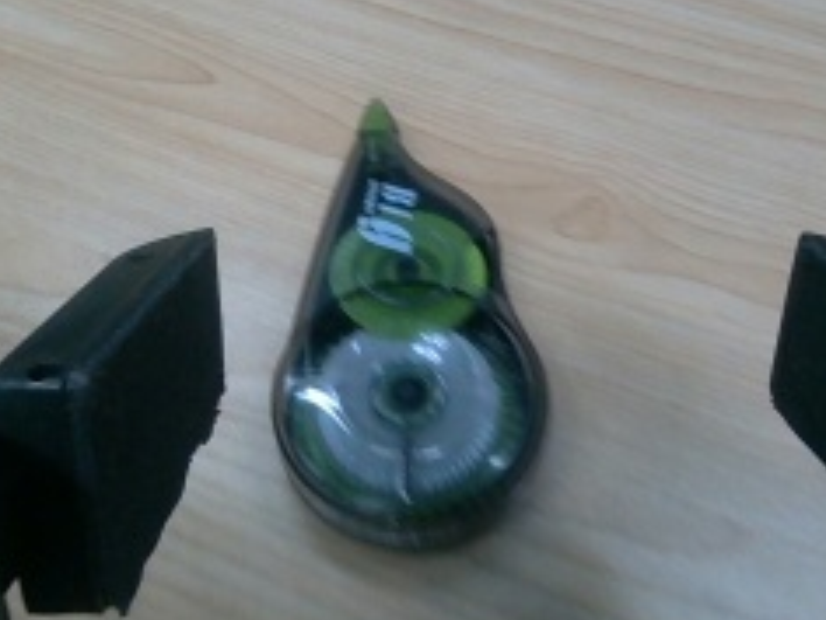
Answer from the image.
<question>Along the viewing direction, how far away is the correction tape dispenser seen at x=411, y=390?</question>
<answer>13.5 centimetres.</answer>
<question>length the correction tape dispenser seen at x=411, y=390 please</question>
<answer>7.1 centimetres.</answer>
<question>Looking at the correction tape dispenser seen at x=411, y=390, how wide is it?</question>
<answer>4.8 centimetres.</answer>
